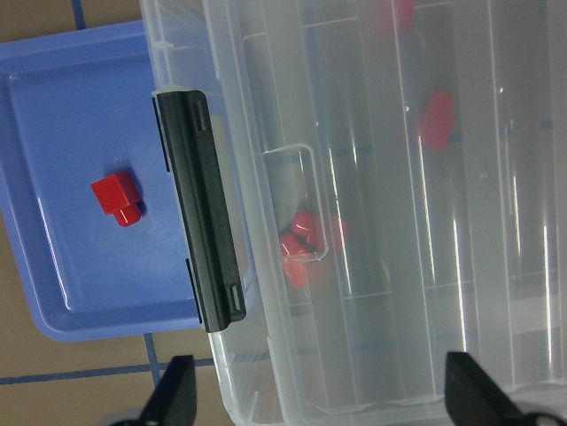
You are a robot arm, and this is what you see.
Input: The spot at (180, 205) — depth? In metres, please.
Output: Close to 0.289 metres.
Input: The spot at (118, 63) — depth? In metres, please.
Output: Close to 0.436 metres.
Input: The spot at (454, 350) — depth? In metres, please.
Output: Close to 0.469 metres.
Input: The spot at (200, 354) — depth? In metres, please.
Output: Close to 0.504 metres.
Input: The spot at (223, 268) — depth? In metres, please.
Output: Close to 0.305 metres.
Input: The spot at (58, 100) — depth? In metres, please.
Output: Close to 0.446 metres.
